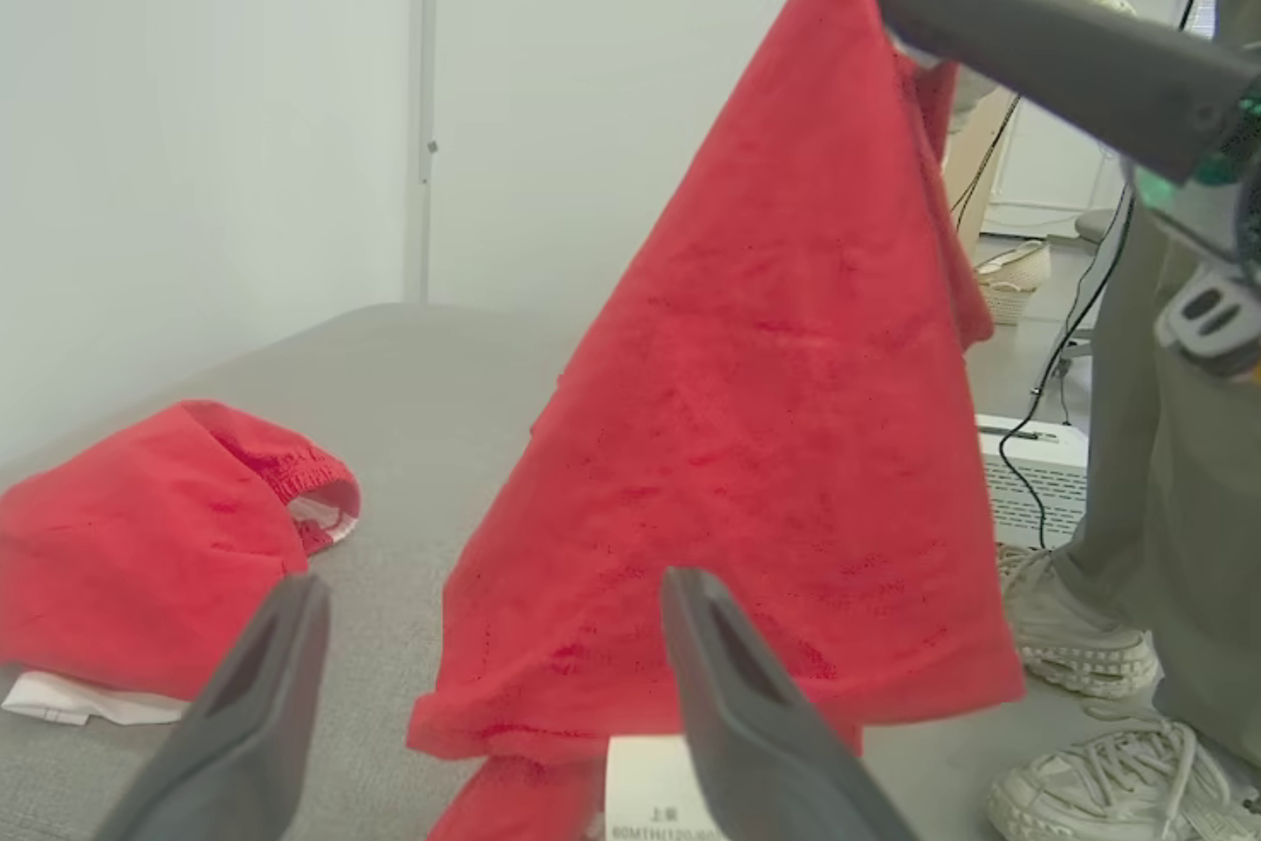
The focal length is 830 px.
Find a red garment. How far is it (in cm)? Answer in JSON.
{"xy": [756, 440], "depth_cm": 18.8}
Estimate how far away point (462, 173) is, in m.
1.566
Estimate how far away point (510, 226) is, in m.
1.593
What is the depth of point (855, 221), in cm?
18.1
